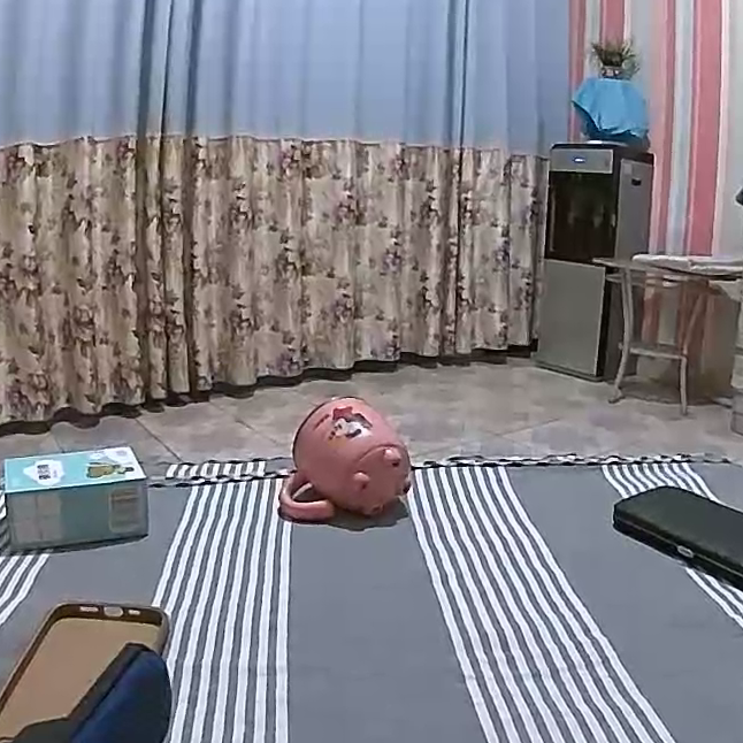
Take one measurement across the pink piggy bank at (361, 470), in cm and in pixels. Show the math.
Physical span ~ 9.3 cm
Endpoints: (292, 452), (410, 483)
Span in pixels = sqrt((410 - 292)**2 + (483 - 452)**2) = 122 px
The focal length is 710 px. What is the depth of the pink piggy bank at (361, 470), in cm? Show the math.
Distance = focal length * physical span / span in pixels = 710 * 9.3 / 122 = 54.1 cm
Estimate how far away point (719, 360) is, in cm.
269.4
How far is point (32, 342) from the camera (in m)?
1.991
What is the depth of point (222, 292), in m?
2.405
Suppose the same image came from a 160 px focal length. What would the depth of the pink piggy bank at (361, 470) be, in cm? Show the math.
Distance = focal length * physical span / span in pixels = 160 * 9.3 / 122 = 12.2 cm
